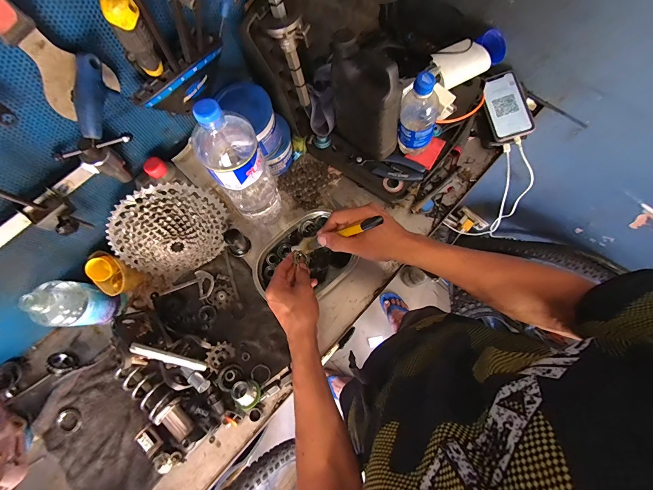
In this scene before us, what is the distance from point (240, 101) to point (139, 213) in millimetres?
247

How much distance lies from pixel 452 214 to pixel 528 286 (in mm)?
878

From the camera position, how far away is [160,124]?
48.1 centimetres

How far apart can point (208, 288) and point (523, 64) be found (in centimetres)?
81.9

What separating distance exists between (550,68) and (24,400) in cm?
121.6

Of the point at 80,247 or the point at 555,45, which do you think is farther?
the point at 555,45

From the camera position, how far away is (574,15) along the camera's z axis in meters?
0.543

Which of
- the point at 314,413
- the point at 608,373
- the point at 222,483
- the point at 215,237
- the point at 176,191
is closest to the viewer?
the point at 608,373

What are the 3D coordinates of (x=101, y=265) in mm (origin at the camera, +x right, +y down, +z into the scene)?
(-392, 35, 528)

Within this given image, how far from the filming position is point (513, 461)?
0.678 ft

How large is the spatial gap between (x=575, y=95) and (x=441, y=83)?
11.34 inches

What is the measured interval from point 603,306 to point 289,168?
56.7cm

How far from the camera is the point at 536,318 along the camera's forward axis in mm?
408

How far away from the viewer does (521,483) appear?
19.4 centimetres

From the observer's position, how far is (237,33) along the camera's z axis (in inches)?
18.75

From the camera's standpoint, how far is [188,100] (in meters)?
0.445

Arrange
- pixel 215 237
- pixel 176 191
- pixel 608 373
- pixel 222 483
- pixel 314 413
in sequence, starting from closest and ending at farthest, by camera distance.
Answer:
pixel 608 373 < pixel 314 413 < pixel 176 191 < pixel 215 237 < pixel 222 483

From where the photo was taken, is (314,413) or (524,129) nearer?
(314,413)

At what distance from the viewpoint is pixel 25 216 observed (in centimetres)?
39.0

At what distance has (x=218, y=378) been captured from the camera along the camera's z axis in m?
0.547

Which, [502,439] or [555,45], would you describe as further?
[555,45]

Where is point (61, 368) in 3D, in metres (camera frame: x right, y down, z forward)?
(-0.488, 0.228, 0.560)

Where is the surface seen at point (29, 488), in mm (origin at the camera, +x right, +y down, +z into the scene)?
(-523, 428, 534)
